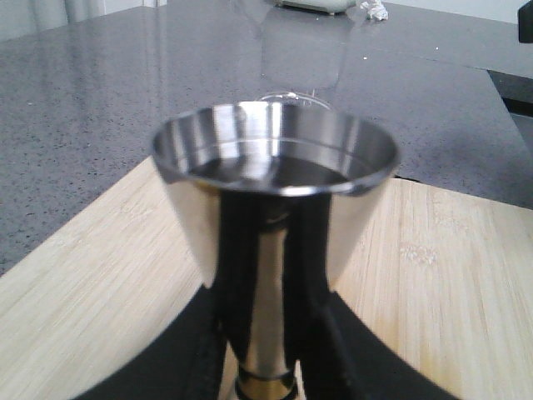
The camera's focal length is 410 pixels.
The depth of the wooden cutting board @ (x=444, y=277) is 0.22 m.
